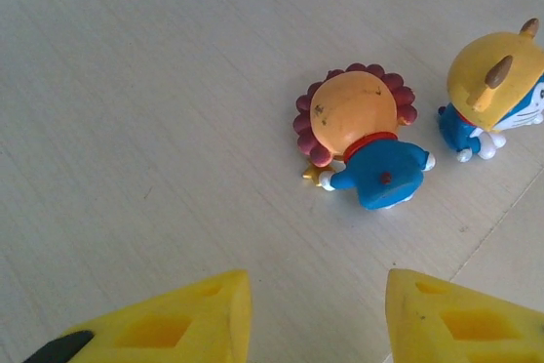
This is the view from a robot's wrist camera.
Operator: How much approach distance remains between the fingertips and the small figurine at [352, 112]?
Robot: 3.6 cm.
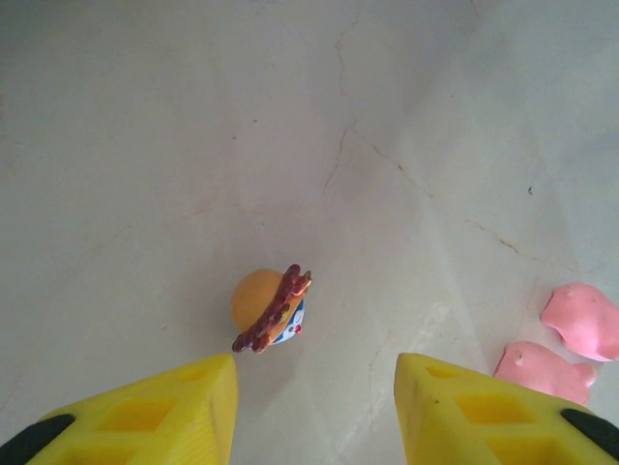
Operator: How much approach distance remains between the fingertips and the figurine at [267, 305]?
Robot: 3.9 cm.
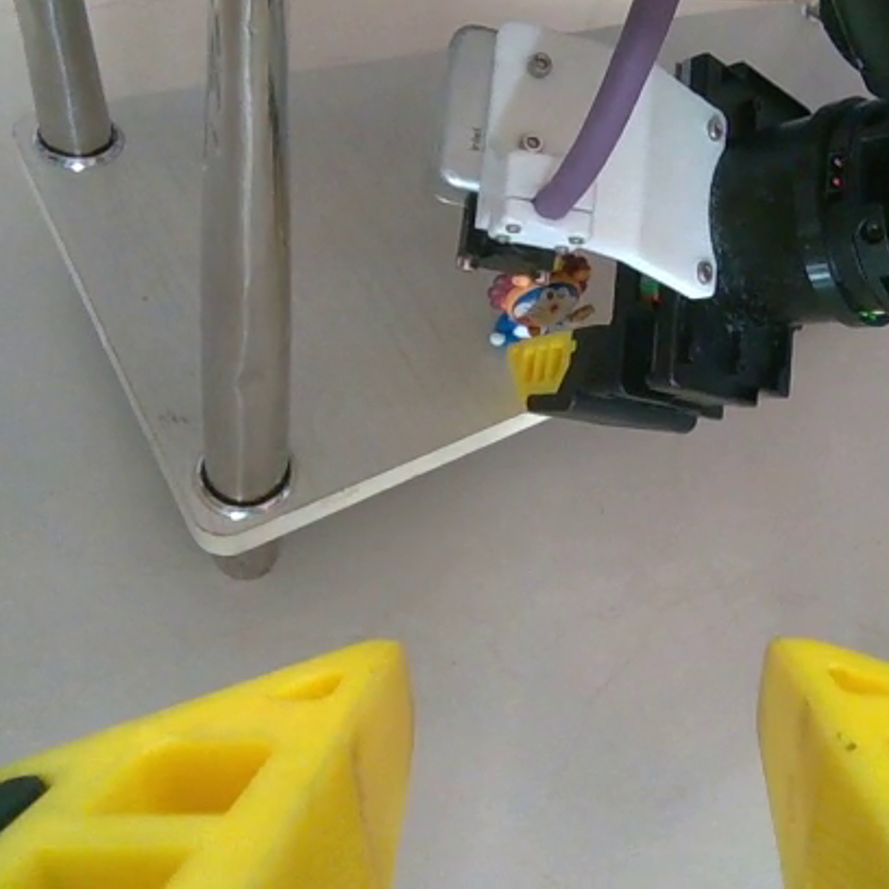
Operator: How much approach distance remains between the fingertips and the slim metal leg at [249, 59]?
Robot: 8.1 cm.
